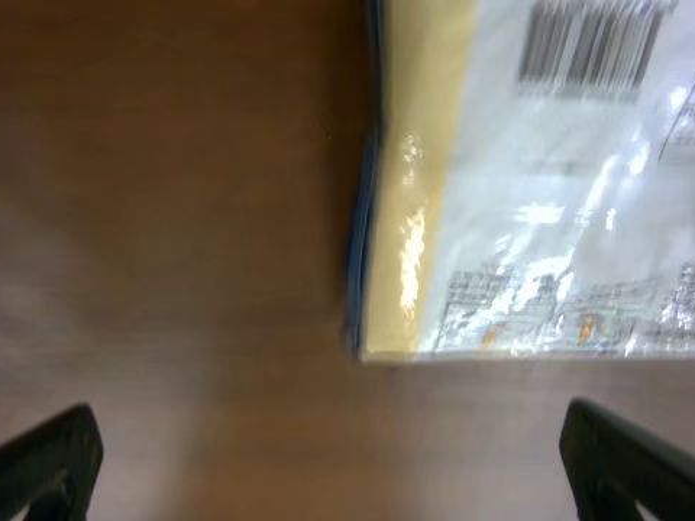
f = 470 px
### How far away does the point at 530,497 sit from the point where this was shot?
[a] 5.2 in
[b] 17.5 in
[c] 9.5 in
c

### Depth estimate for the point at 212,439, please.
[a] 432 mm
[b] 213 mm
b

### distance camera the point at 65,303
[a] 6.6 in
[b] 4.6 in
a

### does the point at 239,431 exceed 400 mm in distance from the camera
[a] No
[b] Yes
a

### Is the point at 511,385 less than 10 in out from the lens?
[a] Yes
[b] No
a

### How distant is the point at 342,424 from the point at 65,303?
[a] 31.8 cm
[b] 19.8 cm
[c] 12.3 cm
c

